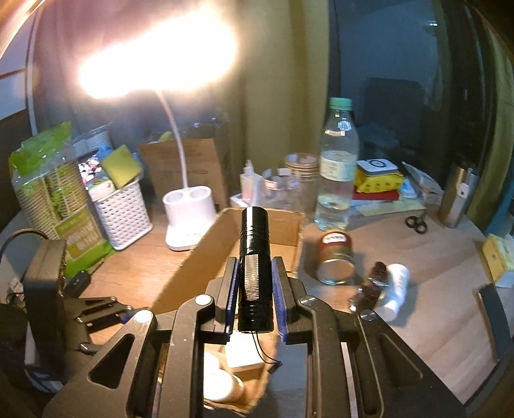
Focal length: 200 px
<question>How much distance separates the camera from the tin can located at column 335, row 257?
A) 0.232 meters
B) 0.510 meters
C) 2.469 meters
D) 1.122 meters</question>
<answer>A</answer>
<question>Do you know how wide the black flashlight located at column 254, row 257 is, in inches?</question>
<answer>0.7 inches</answer>
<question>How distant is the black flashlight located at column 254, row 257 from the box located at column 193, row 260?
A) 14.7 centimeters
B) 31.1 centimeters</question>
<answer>A</answer>
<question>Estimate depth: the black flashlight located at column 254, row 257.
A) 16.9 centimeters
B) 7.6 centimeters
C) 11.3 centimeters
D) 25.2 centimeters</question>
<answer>C</answer>
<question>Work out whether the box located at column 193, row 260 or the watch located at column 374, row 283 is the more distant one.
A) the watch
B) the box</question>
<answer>B</answer>
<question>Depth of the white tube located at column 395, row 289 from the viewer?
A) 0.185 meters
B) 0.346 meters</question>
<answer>A</answer>
